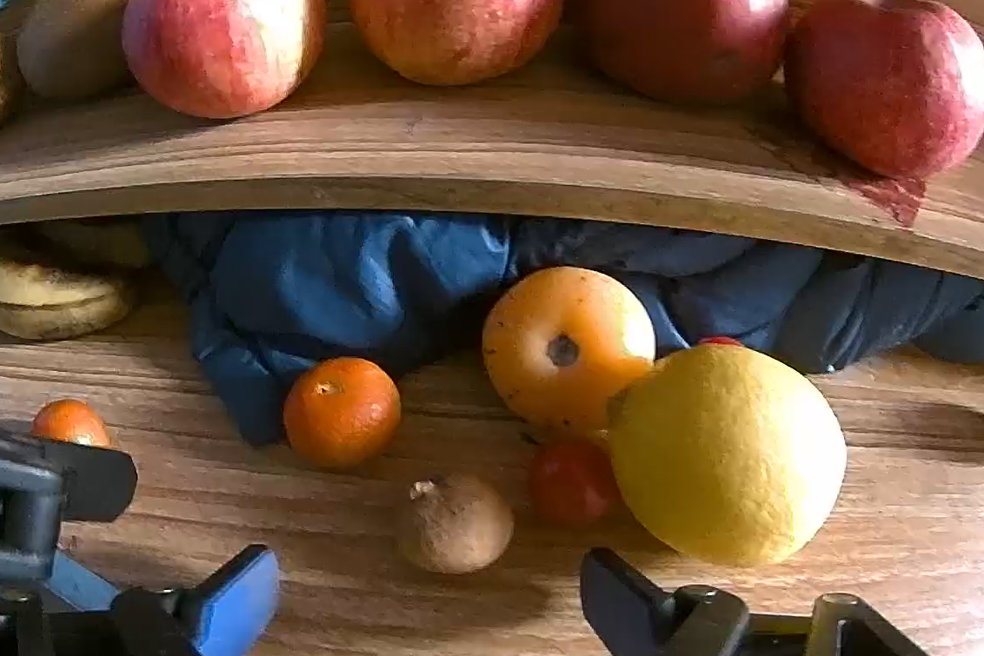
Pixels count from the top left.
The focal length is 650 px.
Horizontally in the camera view, the space between the round speckled yellow fruit located at (726, 449) and the small brown fruit located at (455, 524) lies on which side of the small brown fruit located at (455, 524), right or left?
(A) right
(B) left
-> (A)
Quick one: tapping the round speckled yellow fruit located at (726, 449) to move it farther from the small brown fruit located at (455, 524). right or left side, as seen in the image?
(A) left
(B) right
-> (A)
